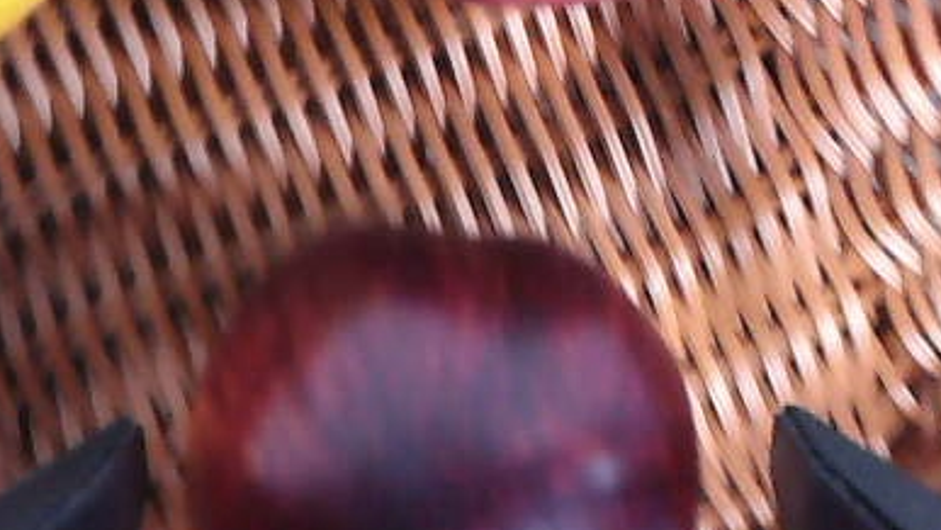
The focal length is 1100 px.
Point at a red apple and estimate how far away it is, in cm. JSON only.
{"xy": [441, 458], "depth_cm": 11.2}
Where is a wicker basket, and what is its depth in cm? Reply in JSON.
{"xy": [896, 159], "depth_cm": 16.8}
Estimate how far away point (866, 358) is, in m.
0.183
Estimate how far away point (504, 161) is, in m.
0.179
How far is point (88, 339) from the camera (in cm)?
17.1
